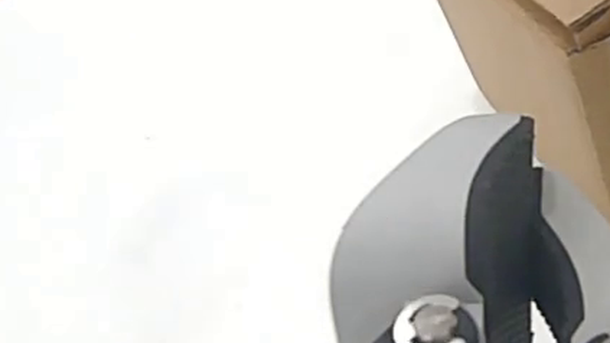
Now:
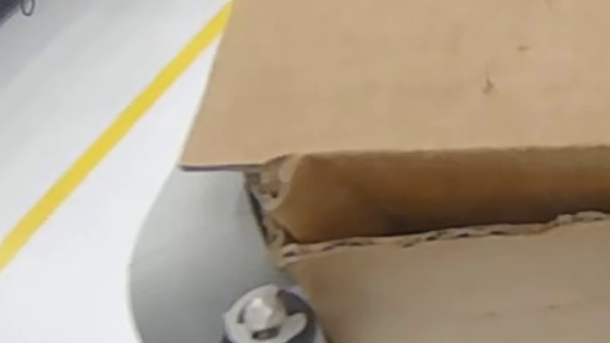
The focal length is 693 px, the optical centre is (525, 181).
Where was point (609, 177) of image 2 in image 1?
moved
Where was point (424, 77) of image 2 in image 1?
moved
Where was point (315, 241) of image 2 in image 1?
moved
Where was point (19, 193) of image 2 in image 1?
out of view
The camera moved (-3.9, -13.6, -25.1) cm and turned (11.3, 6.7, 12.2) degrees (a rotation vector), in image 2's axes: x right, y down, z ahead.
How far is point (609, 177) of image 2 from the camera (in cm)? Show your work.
Match in image 1: it moved, so can't triangulate
Estimated depth ≈ 8.5 cm
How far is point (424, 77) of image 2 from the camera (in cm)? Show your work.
Match in image 1: it moved, so can't triangulate
Estimated depth ≈ 8.5 cm
